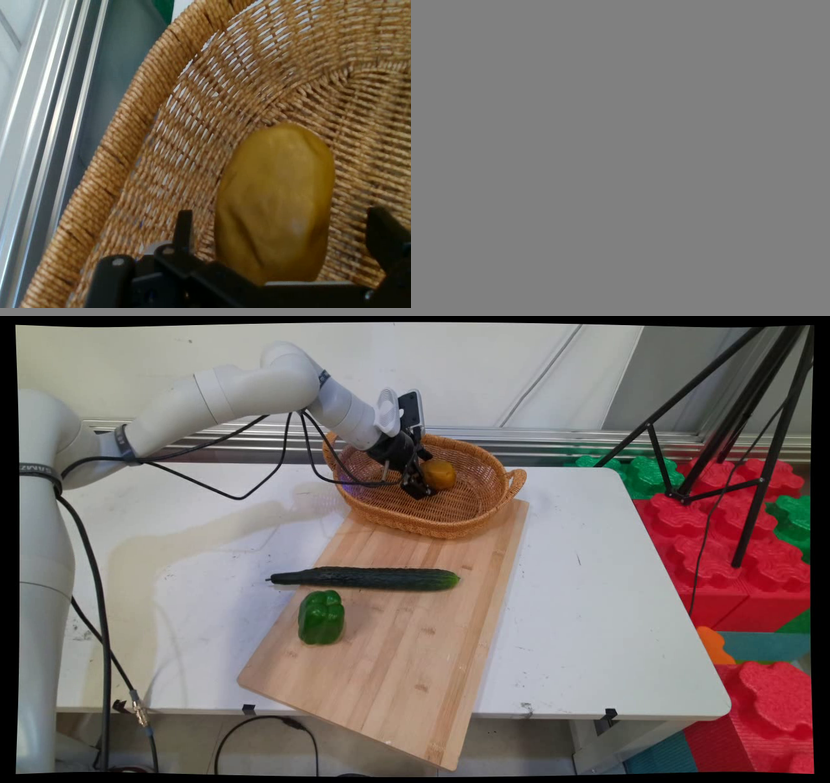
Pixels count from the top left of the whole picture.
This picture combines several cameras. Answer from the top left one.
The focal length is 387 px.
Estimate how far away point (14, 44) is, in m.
0.423
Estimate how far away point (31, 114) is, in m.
0.380
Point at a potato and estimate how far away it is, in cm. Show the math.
Position in the image: (276, 201)
Opposite edges: (217, 197), (330, 210)
Size in pixels = √((330 - 217)² + (210 - 197)²) = 114 px
True size ≈ 5.2 cm
Distance = focal length × true size / size in pixels = 387 × 5.2 / 114 = 17.7 cm
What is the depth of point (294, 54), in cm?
24.0
